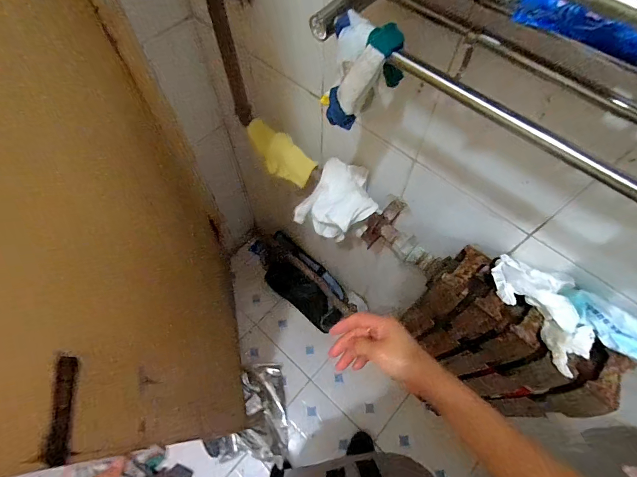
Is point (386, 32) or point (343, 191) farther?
point (343, 191)

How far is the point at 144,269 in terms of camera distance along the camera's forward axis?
1056 mm

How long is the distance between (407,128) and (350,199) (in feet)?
0.50

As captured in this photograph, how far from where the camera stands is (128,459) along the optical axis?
42.4 centimetres

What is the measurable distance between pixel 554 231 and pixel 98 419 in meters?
0.95

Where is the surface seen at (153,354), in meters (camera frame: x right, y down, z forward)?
(-0.508, 0.359, 1.079)

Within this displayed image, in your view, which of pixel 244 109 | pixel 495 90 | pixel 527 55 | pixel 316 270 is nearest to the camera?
pixel 527 55

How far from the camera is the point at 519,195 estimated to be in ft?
1.55

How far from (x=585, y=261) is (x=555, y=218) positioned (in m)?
0.08

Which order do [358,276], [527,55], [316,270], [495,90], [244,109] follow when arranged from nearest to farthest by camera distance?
[527,55] < [495,90] < [244,109] < [358,276] < [316,270]

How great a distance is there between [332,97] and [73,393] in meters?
0.40

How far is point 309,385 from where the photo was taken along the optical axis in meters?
1.33

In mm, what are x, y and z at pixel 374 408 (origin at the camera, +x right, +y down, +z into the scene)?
(206, 625, 1288)

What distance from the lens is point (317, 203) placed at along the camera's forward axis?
0.62 m

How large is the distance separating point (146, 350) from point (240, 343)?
39.6cm

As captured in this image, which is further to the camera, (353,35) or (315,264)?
(315,264)

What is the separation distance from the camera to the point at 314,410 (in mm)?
1299

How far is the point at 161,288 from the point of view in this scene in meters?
1.13

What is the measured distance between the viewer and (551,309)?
1.460 ft

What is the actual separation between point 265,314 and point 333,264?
393 millimetres

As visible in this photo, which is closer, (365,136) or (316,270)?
(365,136)

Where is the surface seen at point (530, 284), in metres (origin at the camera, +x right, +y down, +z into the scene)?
(0.280, 0.061, 0.462)

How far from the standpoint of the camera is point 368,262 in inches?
46.37
